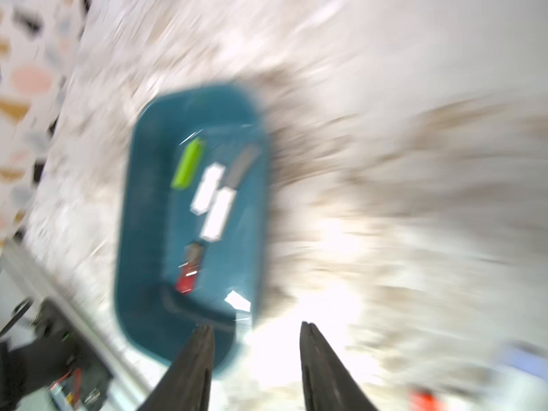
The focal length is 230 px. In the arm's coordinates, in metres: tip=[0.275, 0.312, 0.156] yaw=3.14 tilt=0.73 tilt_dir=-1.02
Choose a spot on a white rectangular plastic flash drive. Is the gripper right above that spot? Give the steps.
White rectangular plastic flash drive: at (213, 173)
Where the gripper would land: (322, 282)
Error right in the image ≈ -0.119 m
Error up in the image ≈ 0.109 m
Image right, in the arm's axes = (cos(yaw), sin(yaw)) = (cos(3.14), sin(3.14)) = (-1.000, 0.002)
Image up, in the arm's axes = (-sin(yaw), cos(yaw)) = (-0.002, -1.000)
Move = error right × image right + error up × image up = -0.119 × (-1.000, 0.002) + 0.109 × (-0.002, -1.000) = (0.119, -0.109) m
Target = tip + move = (0.275, 0.312) + (0.119, -0.109) = (0.394, 0.203) m
Distance to move = √(0.119² + (-0.109)²) = 0.161 m
Lined up (within 0.02 m)? 0.161 ≥ 0.02, so no
